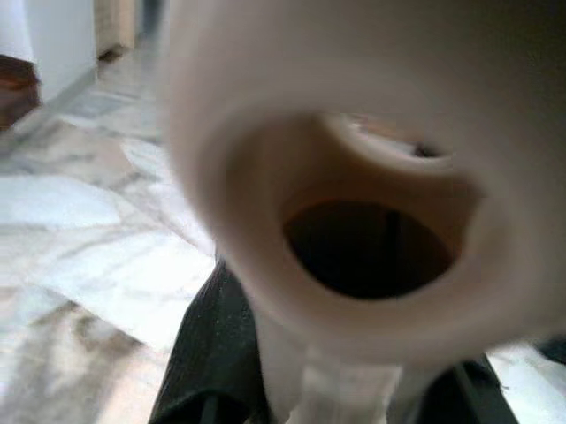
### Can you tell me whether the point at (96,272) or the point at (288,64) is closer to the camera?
the point at (288,64)

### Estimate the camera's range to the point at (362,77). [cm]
6.5 centimetres

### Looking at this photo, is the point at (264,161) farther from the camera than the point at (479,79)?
no

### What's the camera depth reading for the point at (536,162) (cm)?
8.6 centimetres

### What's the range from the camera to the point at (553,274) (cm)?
5.2 centimetres

